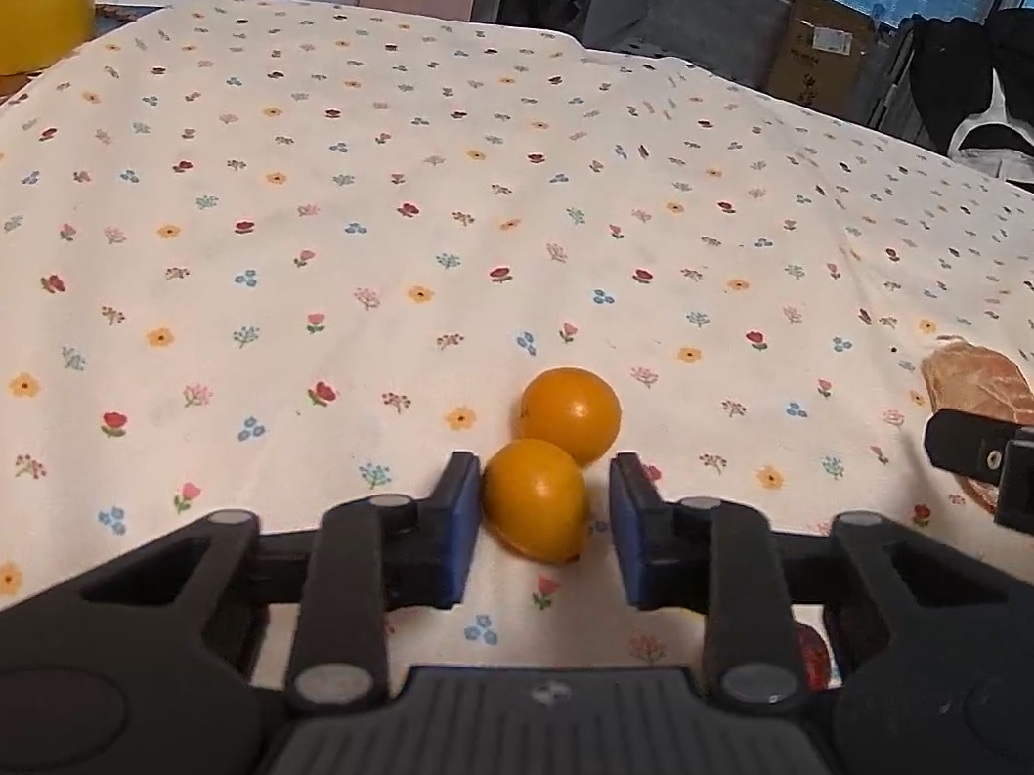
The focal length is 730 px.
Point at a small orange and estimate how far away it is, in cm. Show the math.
Position in the image: (568, 406)
Endpoints: (525, 389), (617, 434)
Apparent span = √((617 - 525)² + (434 - 389)²) = 102 px
Physical span ≈ 2.5 cm
Distance from the camera = focal length · physical span / apparent span = 730 · 2.5 / 102 = 17.9 cm
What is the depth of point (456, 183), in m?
0.271
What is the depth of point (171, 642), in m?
0.060
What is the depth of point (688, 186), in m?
0.314
